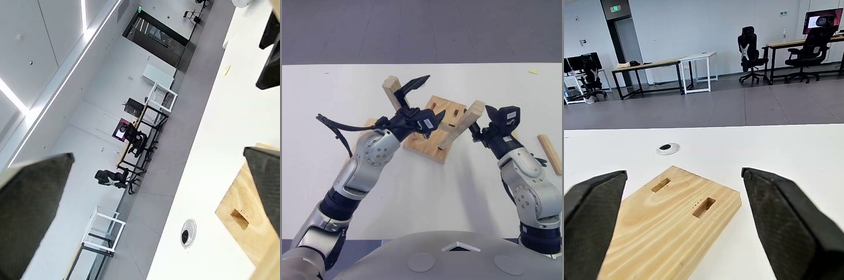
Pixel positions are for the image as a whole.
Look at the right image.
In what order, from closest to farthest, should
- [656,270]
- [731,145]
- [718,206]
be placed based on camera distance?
[656,270] → [718,206] → [731,145]

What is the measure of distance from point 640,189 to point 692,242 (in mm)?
106

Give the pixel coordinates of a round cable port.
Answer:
(668,149)

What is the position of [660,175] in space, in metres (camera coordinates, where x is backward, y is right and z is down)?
(-0.255, -0.066, 0.054)

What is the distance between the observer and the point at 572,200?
57 millimetres

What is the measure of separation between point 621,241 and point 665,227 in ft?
0.149

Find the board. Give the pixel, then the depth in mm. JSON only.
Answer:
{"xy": [675, 215], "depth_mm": 187}

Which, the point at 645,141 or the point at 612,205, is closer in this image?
the point at 612,205

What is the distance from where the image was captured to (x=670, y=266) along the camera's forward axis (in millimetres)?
142

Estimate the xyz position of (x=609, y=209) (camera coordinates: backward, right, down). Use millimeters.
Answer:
(-73, -42, 31)

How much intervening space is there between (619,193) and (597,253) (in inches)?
1.11

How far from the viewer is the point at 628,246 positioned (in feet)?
0.523

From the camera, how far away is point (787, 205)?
6.3 cm

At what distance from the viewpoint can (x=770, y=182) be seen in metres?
0.073

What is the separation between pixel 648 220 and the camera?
0.185m

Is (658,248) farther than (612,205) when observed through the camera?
Yes

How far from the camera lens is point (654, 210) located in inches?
7.73

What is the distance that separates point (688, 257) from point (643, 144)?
327 millimetres

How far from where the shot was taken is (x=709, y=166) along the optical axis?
12.40 inches
